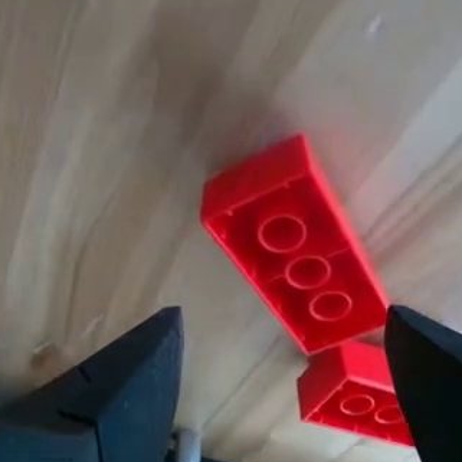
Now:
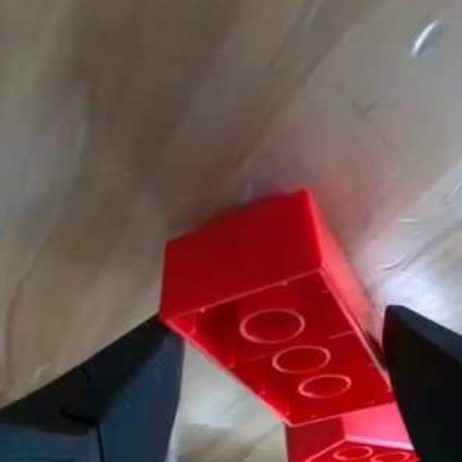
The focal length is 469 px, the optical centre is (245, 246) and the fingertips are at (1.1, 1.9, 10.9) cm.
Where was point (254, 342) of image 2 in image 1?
[269, 251]
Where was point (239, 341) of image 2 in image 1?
[258, 251]
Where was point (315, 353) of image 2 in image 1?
[319, 265]
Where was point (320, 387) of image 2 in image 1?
[326, 308]
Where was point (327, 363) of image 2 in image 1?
[329, 277]
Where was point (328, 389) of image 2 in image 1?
[333, 310]
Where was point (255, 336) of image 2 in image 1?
[270, 244]
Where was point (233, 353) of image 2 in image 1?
[255, 265]
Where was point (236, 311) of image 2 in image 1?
[255, 218]
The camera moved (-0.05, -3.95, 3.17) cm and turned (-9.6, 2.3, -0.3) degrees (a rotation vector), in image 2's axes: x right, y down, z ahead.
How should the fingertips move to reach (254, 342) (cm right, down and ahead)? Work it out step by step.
Same point in image 1: (269, 251)
Lens distortion: small
With the camera's turn undone = (269, 251) rotated by (9.6, -2.3, 0.3) degrees = (250, 172)
Parallax in y = 172 - 342 = -170 px
Pixels from centre = 172 - 246 = -74 px
Depth = (focal length * move down - pixels from centre * move ahead) / parallax = (469 * (-3.95) - (-74) * 3.17) / (-170) = (-1852.55 - (-234.58)) / (-170) = -1617.97 / (-170) = 9.5 cm
Right of the camera = (x - centre x) * depth / focal length = (254 - 245) * 9.5 / 469 = 0.2 cm
Down from the camera = (y - centre y) * depth / focal length = (342 - 246) * 9.5 / 469 = 1.9 cm
From the fingertips = (right, down, depth) - fingertips = (0.2, 1.9, 9.5) - (1.1, 1.9, 10.9) = (-0.9, 0.0, -1.4) cm
Would the fingertips close on that exact spot? yes
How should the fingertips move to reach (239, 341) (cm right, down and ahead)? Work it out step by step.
Same point in image 1: (258, 251)
Lens distortion: small
With the camera's turn undone = (258, 251) rotated by (9.6, -2.3, 0.3) degrees = (239, 172)
Parallax in y = 172 - 341 = -169 px
Pixels from centre = 172 - 246 = -74 px
Depth = (focal length * move down - pixels from centre * move ahead) / parallax = (469 * (-3.95) - (-74) * 3.17) / (-169) = (-1852.55 - (-234.58)) / (-169) = -1617.97 / (-169) = 9.6 cm
Right of the camera = (x - centre x) * depth / focal length = (239 - 245) * 9.6 / 469 = -0.1 cm
Down from the camera = (y - centre y) * depth / focal length = (341 - 246) * 9.6 / 469 = 1.9 cm
From the fingertips = (right, down, depth) - fingertips = (-0.1, 1.9, 9.6) - (1.1, 1.9, 10.9) = (-1.2, 0.0, -1.3) cm
Would the fingertips close on that exact spot? yes
